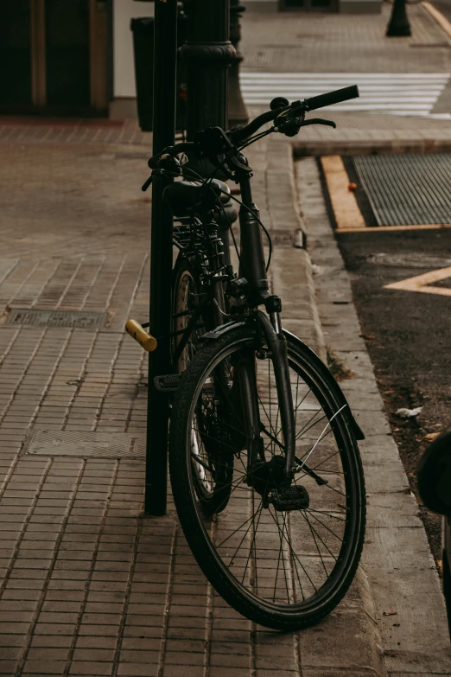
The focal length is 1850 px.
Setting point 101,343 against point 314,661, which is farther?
point 101,343

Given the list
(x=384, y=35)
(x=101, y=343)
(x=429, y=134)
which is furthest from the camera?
(x=384, y=35)

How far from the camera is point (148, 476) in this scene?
6468mm

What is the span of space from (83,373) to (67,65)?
50.8 feet

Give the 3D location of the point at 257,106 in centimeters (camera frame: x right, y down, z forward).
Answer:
(47, -334, 2669)

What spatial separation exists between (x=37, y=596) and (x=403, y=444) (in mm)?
3701

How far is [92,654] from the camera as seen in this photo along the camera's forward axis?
516cm

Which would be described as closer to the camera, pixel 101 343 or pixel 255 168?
pixel 101 343

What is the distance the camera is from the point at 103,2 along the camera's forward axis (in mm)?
23354

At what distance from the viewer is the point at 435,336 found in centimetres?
1169

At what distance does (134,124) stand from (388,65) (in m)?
12.4

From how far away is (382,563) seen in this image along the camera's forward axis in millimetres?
6947

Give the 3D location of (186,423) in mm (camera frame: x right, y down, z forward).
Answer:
(-111, 240, 5245)

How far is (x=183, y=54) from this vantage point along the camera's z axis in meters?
8.63

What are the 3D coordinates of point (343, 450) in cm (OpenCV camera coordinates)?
(36, 34, 567)

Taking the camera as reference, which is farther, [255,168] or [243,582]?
[255,168]

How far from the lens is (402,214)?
1706 centimetres

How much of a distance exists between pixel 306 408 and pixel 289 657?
8.78ft

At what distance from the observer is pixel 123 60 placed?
22961 millimetres

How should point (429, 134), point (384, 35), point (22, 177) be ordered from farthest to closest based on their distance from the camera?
point (384, 35) > point (429, 134) > point (22, 177)

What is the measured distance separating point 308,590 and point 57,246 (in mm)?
8230

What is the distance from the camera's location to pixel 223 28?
8.36 m

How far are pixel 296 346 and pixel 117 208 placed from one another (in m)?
10.7
